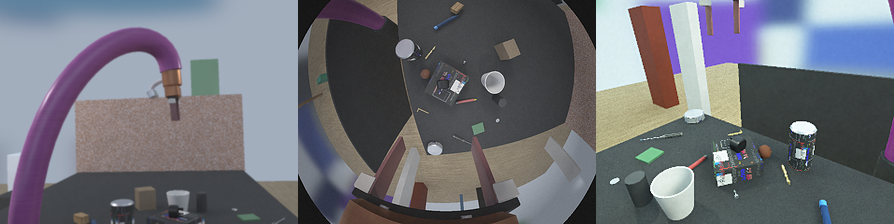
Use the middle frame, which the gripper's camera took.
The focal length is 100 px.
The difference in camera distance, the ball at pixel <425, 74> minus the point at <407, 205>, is -41.1 centimeters.
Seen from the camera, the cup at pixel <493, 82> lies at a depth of 39.3 centimeters.
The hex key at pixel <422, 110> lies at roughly 45.3 centimeters from the camera.
